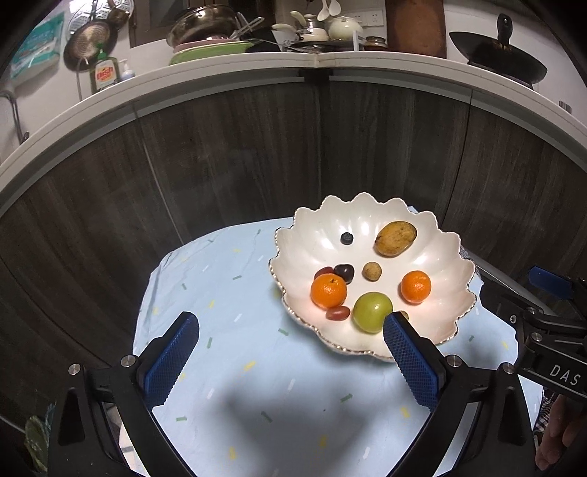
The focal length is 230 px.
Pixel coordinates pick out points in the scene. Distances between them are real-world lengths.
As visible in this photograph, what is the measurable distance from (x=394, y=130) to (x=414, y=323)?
39.5cm

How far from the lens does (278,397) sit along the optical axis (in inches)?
8.34

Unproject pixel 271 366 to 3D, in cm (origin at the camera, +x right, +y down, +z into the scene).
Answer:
(-2.3, 13.9, 24.1)

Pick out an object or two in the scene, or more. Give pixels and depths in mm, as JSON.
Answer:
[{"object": "blueberry", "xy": [346, 237], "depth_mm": 369}, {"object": "green apple", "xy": [372, 312], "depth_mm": 233}, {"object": "blue-clothed table", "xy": [228, 293], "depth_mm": 323}, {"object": "mango", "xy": [395, 239], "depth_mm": 326}, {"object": "white counter", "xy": [315, 61], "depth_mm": 410}, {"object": "white scalloped bowl", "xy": [367, 217], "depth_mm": 375}]

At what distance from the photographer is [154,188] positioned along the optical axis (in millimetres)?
359

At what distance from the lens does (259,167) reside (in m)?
0.507

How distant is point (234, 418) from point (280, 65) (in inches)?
24.10

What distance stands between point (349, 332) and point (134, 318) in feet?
1.638

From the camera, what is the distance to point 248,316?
0.293 meters

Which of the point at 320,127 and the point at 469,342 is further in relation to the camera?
the point at 320,127

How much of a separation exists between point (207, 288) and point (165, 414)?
20.2 cm

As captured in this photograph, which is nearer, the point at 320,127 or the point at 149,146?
the point at 149,146

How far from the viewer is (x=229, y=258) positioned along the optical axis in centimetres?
37.9

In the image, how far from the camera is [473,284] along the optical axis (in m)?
0.279

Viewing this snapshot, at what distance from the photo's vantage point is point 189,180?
0.405 m

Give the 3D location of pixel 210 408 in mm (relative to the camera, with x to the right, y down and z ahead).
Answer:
(-92, 183, 198)

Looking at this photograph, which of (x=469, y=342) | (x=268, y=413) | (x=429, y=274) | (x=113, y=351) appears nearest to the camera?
(x=268, y=413)

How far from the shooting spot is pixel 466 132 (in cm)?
28.4
